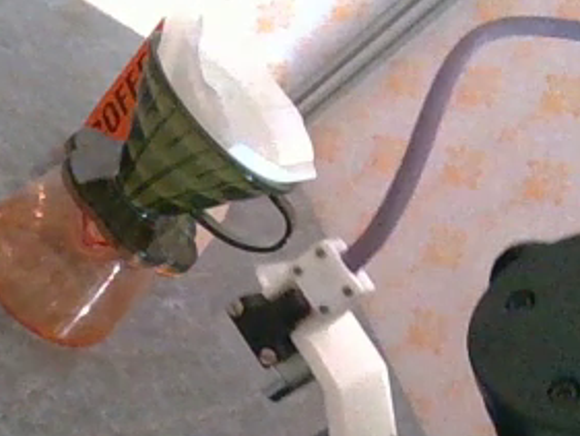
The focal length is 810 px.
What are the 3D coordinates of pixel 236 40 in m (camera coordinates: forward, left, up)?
(0.433, 0.029, 0.090)

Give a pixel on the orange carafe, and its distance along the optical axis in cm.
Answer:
[52, 271], 42.7 cm

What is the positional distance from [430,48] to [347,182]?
0.594ft

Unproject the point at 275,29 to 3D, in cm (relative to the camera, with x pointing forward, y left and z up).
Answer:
(98.7, 2.1, 21.6)

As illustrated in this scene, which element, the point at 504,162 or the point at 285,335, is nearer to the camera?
the point at 285,335

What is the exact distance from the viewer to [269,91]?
431mm

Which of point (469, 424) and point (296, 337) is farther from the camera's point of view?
point (469, 424)

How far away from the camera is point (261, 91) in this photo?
42.4 cm

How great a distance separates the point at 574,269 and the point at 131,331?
0.385 metres

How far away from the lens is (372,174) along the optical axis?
1.029 m

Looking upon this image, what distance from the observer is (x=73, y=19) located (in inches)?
30.45

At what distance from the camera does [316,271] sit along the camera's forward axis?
26.5 centimetres

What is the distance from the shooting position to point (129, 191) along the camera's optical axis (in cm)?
42.9

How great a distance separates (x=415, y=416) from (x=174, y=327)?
37.3 cm

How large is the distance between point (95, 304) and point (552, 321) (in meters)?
0.308

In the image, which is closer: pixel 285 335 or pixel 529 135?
pixel 285 335

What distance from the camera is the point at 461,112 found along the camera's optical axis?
0.981 metres

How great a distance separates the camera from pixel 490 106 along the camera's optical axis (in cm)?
96.9
